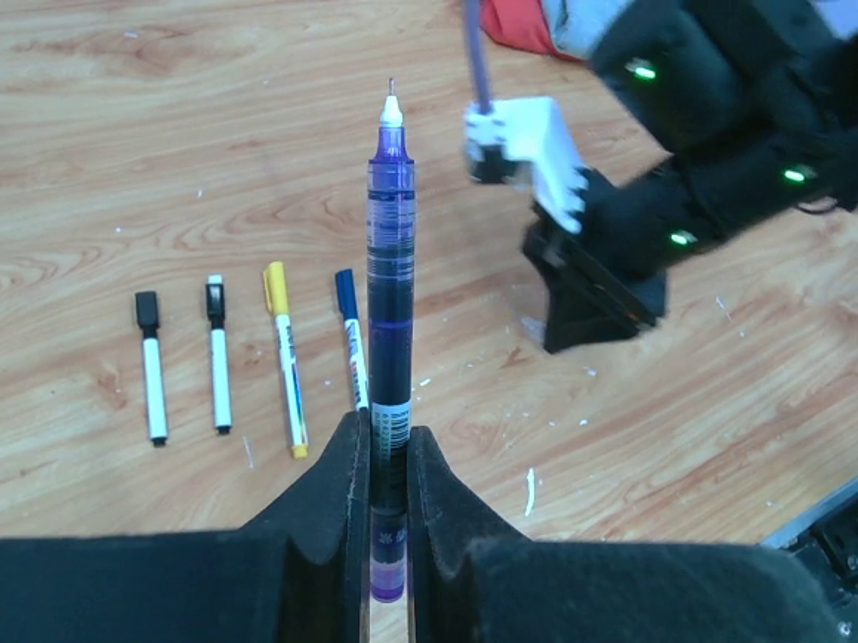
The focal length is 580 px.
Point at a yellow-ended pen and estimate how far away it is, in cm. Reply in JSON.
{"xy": [274, 277], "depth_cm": 40.9}
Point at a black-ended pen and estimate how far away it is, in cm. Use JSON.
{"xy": [145, 302], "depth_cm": 37.9}
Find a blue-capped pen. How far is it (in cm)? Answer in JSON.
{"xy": [343, 280], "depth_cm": 42.1}
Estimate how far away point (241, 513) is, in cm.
35.8
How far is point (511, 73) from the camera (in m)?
0.55
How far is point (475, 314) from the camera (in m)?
0.45
